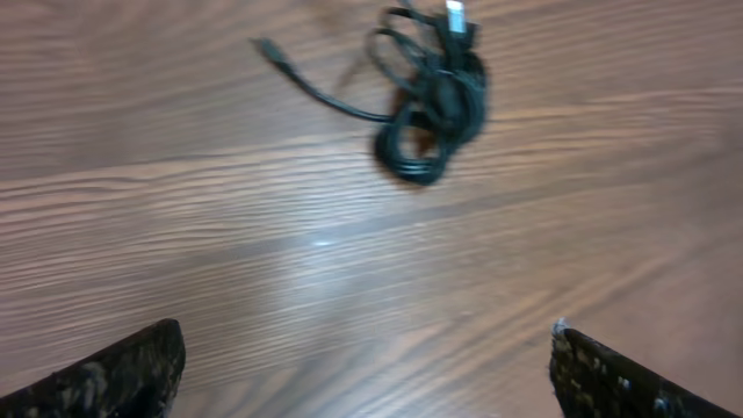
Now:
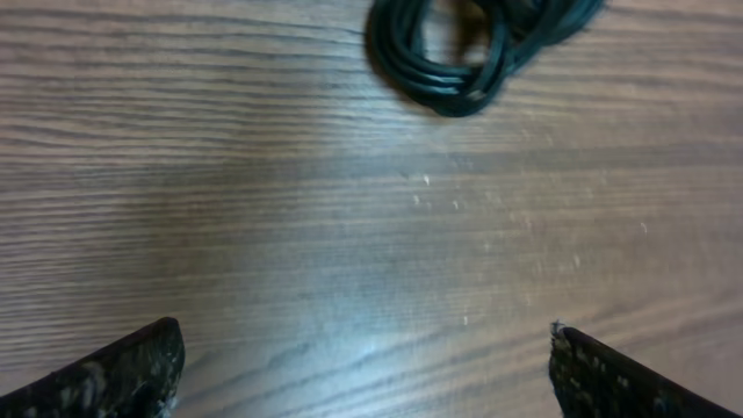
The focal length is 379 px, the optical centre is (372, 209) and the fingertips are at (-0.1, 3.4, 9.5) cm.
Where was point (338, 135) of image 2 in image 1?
[366, 208]
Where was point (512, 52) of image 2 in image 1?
[445, 149]
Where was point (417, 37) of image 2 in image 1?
[396, 150]
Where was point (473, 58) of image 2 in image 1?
[428, 155]
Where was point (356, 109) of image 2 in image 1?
[373, 192]
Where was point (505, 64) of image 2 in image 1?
[443, 156]
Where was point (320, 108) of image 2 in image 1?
[353, 194]
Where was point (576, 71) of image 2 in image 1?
[485, 153]
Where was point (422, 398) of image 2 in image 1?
[445, 383]
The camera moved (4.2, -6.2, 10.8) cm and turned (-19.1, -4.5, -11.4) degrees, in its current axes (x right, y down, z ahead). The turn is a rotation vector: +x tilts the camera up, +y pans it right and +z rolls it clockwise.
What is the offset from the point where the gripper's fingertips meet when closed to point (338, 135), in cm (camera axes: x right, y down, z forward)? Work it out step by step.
In image 1: (366, 208)
Lens distortion: small
Without the rotation = (366, 208) rotated by (19.1, 4.5, 11.4) degrees = (410, 79)
Shift in x = 410 - 338 = 72 px
Pixels from centre = 410 - 372 = 38 px
Depth = (focal length · move right - pixels from centre · move ahead) / shift = (379 · 4.2 - 38 · 10.8) / 72 = (1591.8 - 410.4) / 72 = 1181.4 / 72 = 16.4 cm
Right of the camera = (x - centre x) · depth / focal length = (338 - 372) · 16.4 / 379 = -1.5 cm
Down from the camera = (y - centre y) · depth / focal length = (135 - 209) · 16.4 / 379 = -3.2 cm
Offset = (right, down, depth) - fingertips = (-1.5, -3.2, 16.4) - (-0.1, 3.4, 9.5) = (-1.4, -6.6, 6.9) cm
Between the fingers? no
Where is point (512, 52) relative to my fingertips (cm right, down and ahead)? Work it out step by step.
In image 1: (445, 149)
Lens distortion: small
Without the rotation = (445, 149) rotated by (19.1, 4.5, 11.4) degrees = (512, 27)
Shift in y = 27 - 52 = -25 px
Pixels from centre = 27 - 209 = -182 px
Depth = (focal length · move down - pixels from centre · move ahead) / shift = (379 · (-6.2) - (-182) · 10.8) / (-25) = (-2349.8 - (-1965.6)) / (-25) = -384.2 / (-25) = 15.4 cm
Right of the camera = (x - centre x) · depth / focal length = (512 - 372) · 15.4 / 379 = 5.7 cm
Down from the camera = (y - centre y) · depth / focal length = (52 - 209) · 15.4 / 379 = -6.4 cm
Offset = (right, down, depth) - fingertips = (5.7, -6.4, 15.4) - (-0.1, 3.4, 9.5) = (5.8, -9.8, 5.9) cm
Between the fingers? no
